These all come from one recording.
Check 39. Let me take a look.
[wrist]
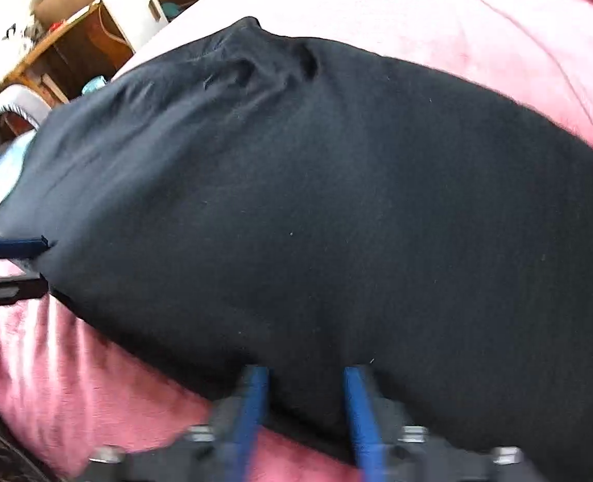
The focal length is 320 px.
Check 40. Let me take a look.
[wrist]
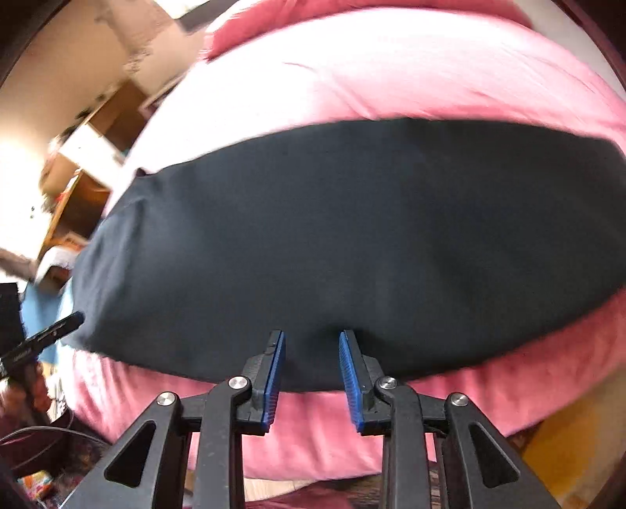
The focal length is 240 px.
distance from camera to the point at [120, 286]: 0.173 meters
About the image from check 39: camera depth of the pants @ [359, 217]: 0.121 meters
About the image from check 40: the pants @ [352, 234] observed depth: 0.132 meters
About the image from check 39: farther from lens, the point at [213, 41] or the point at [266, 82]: the point at [213, 41]
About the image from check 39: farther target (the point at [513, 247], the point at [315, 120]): the point at [315, 120]
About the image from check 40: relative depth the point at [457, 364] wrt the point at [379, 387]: 0.030 meters
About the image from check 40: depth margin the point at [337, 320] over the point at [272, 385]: 0.046 meters
